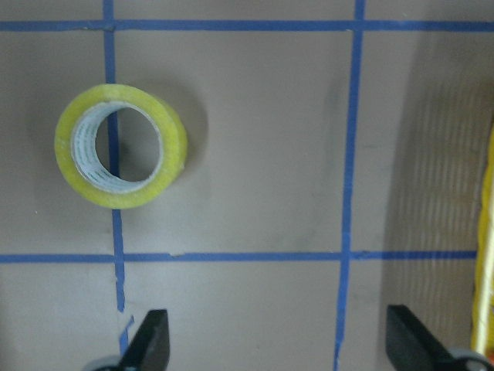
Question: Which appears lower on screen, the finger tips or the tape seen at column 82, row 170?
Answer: the finger tips

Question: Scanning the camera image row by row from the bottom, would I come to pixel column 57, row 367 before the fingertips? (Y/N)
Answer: Y

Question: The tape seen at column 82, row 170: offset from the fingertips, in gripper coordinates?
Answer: left by 16.4 centimetres, then up by 5.5 centimetres, then forward by 17.0 centimetres

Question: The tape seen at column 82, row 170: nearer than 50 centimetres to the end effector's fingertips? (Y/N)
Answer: Y

